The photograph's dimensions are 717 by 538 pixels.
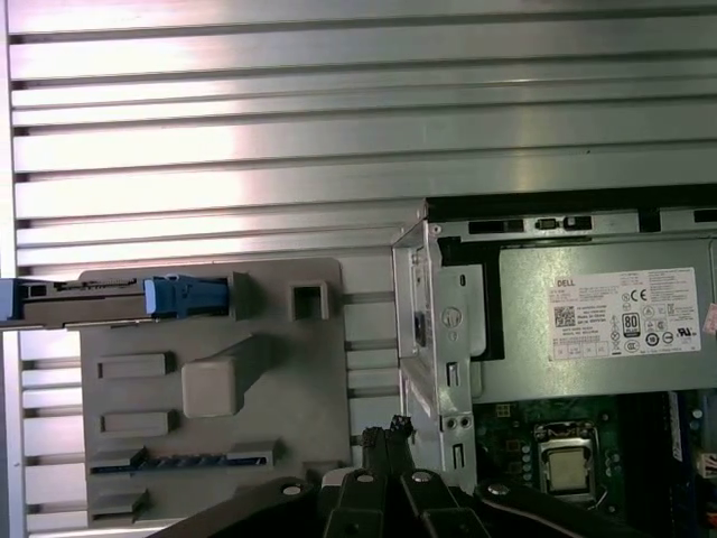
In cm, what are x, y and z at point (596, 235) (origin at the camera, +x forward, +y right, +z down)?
(21.4, 11.6, -1.9)

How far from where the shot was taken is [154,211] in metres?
0.38

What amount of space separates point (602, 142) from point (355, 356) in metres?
0.28

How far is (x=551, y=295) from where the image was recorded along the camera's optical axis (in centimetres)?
22.1

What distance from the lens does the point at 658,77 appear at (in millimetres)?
386

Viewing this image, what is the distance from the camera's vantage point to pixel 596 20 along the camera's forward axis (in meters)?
0.39

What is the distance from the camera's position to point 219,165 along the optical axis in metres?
0.38

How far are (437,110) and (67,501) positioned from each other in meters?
0.45

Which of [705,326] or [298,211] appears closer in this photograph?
[705,326]

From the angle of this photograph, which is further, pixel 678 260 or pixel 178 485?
pixel 178 485

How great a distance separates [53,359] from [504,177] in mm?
413

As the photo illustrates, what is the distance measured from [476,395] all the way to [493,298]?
49 mm

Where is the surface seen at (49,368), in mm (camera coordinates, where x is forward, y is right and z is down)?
(370, -259, 78)

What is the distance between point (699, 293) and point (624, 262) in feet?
0.14

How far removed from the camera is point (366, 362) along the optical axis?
14.76 inches

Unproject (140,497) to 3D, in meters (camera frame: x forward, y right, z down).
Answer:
(0.350, -0.173, 0.177)

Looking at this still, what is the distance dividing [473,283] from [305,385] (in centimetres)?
20.6

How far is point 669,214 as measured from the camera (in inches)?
8.41

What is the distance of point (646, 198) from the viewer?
212 millimetres

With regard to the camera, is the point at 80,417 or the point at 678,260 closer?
the point at 678,260

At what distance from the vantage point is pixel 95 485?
360 millimetres
